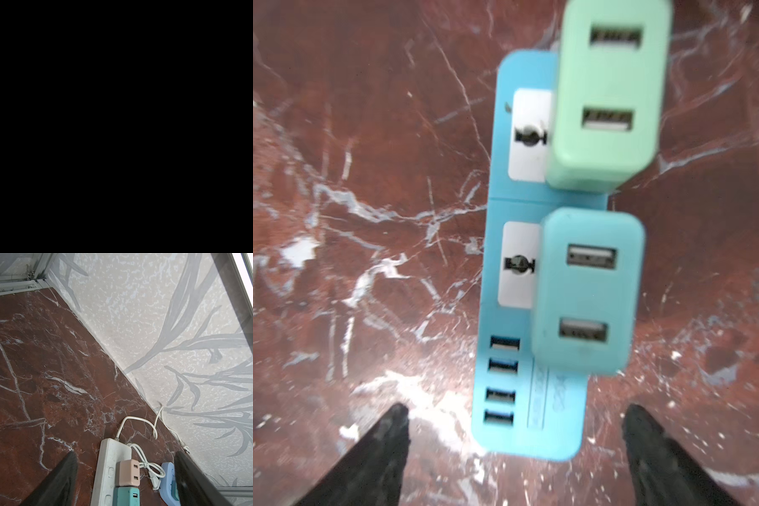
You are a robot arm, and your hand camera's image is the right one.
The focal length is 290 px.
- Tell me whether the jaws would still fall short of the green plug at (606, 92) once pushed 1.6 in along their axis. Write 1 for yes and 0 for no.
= 0
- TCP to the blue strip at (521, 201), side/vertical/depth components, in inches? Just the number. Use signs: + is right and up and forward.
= (+0.2, +2.1, +2.1)
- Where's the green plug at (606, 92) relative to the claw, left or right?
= right
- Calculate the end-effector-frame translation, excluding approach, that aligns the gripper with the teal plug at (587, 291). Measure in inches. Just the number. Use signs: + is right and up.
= (+0.8, +1.8)
